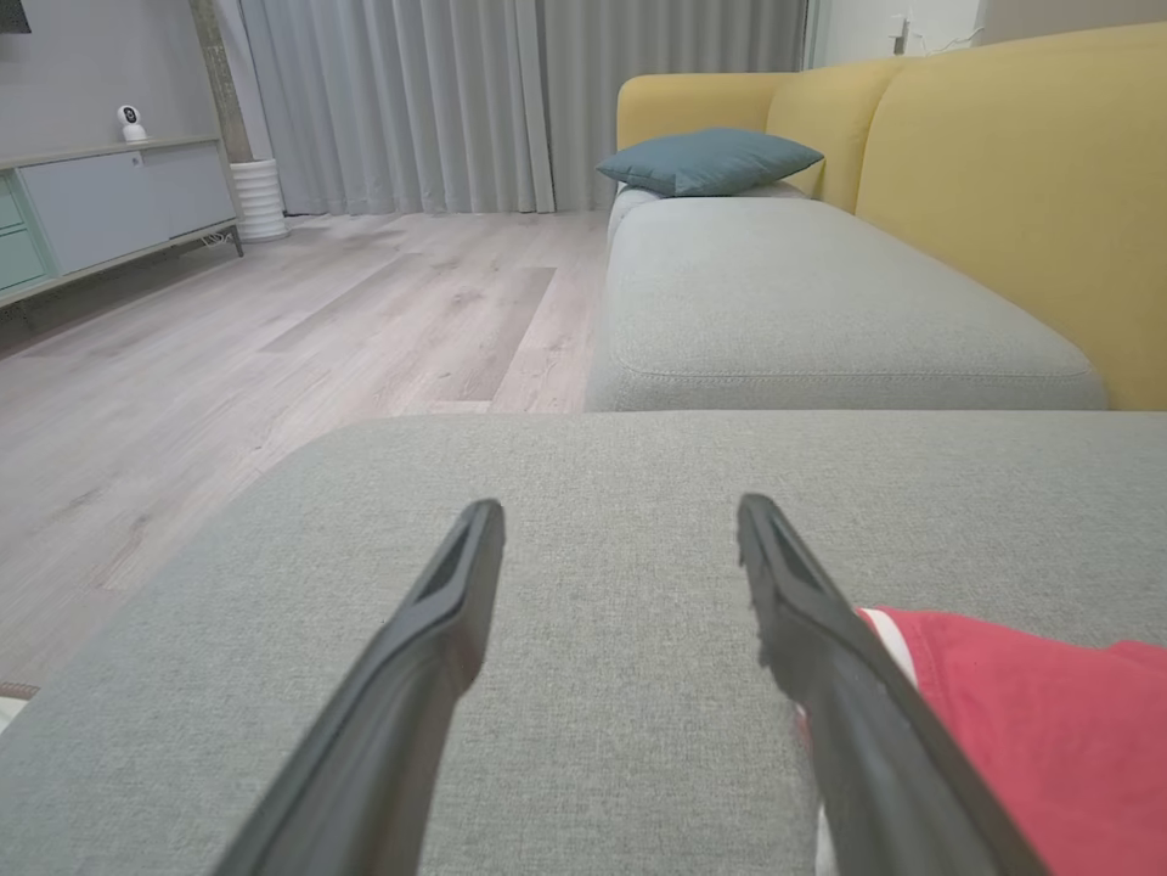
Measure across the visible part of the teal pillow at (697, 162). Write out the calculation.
True size ≈ 65.5 cm
Edge pixels: (597, 167), (822, 157)
Apparent size = √((822 − 597)² + (167 − 157)²) = 225 px
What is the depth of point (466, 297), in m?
2.035
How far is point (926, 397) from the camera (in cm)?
60.7
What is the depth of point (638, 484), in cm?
36.2
